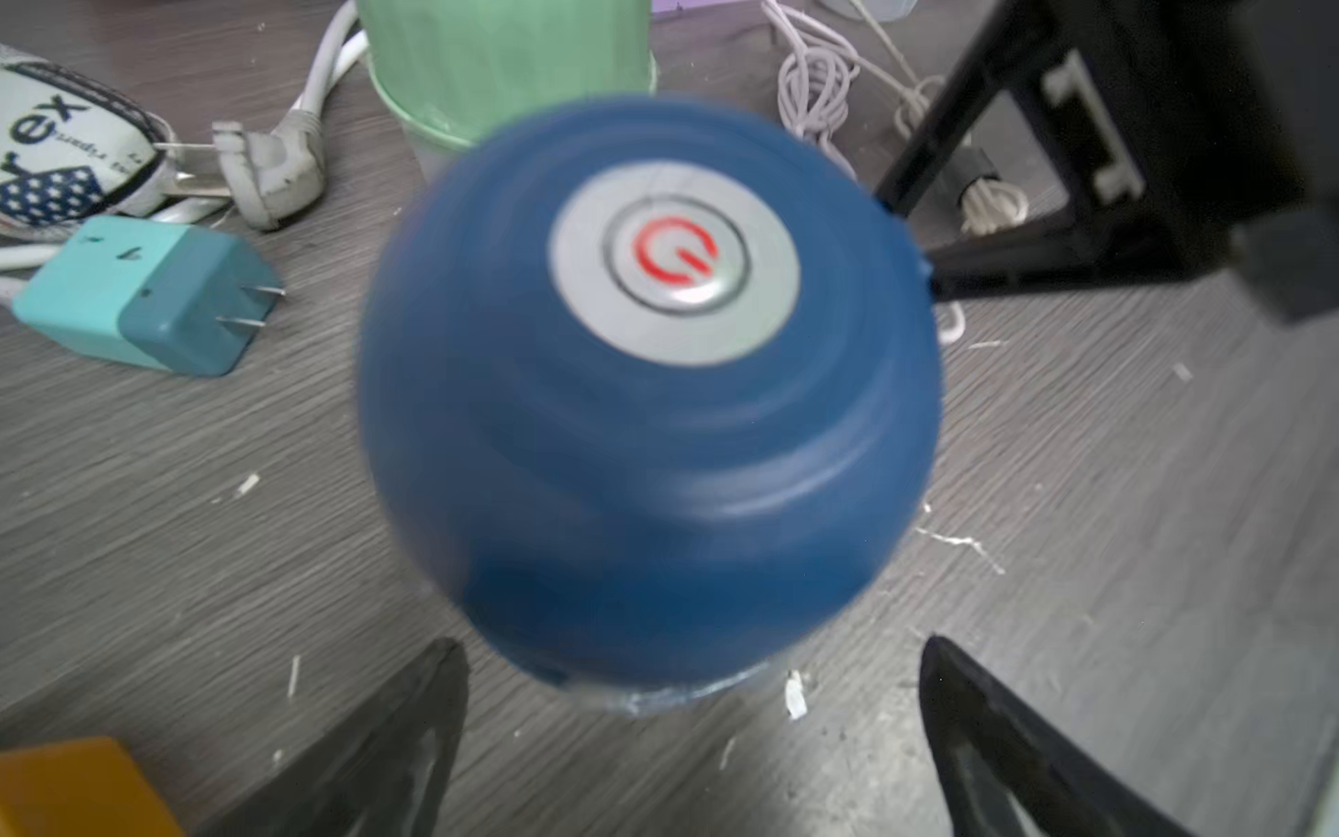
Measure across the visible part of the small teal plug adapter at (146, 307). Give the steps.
Physical size ≈ 4.2 cm
Edges: (136, 364), (162, 223)
Size in pixels = √((162 − 136)² + (364 − 223)²) = 143 px
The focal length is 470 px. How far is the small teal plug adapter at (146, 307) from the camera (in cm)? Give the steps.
Depth = focal length × physical size ÷ size in pixels = 470 × 4.2 ÷ 143 = 13.8 cm
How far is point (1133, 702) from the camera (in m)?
0.15
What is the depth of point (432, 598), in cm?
13.5
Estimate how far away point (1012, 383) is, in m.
0.20
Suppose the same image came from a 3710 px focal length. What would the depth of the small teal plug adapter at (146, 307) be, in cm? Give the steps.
Depth = focal length × physical size ÷ size in pixels = 3710 × 4.2 ÷ 143 = 109.0 cm
